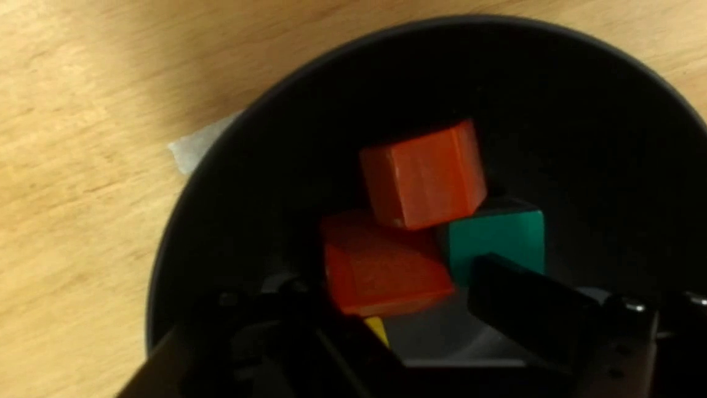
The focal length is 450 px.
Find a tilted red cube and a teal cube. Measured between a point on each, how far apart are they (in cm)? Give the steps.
Tilted red cube: at (426, 179), depth ≈ 13.4 cm
Teal cube: at (497, 236), depth ≈ 14.2 cm
Difference across the image ≈ 3.0 cm
Depth difference = 14.2 - 13.4 = 0.8 cm
Straight-line distance = sqrt(difference across the image^2 + depth difference^2) = sqrt(3.0^2 + 0.8^2) = 3.1 cm
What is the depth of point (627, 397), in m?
0.078
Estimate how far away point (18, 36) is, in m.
0.159
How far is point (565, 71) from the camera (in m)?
0.122
